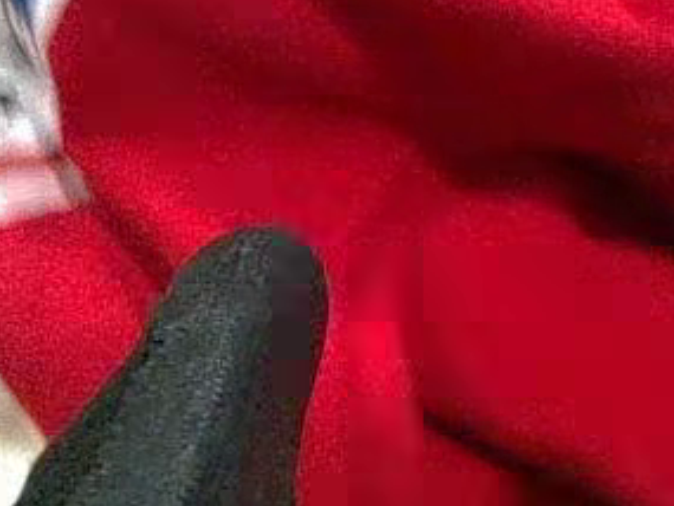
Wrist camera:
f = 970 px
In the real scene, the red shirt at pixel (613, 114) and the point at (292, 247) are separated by 68 millimetres, point to point.
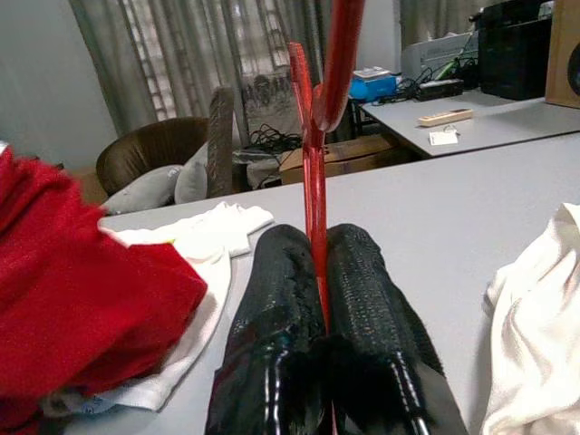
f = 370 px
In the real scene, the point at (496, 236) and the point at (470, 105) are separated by 704 millimetres, point to point.
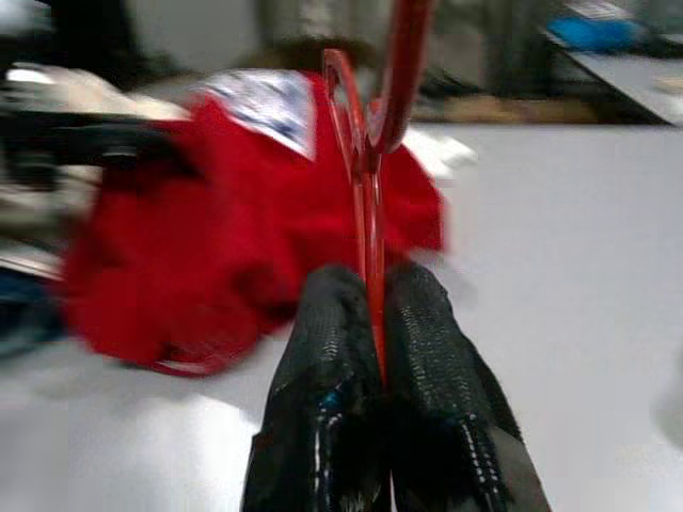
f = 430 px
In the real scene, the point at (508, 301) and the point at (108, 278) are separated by 282 millimetres, point to point.
